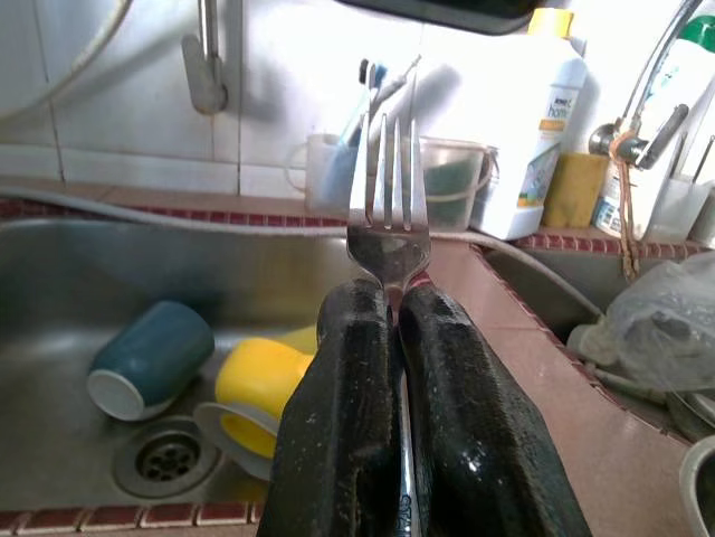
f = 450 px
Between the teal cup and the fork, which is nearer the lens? The fork.
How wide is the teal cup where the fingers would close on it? 0.074 meters.
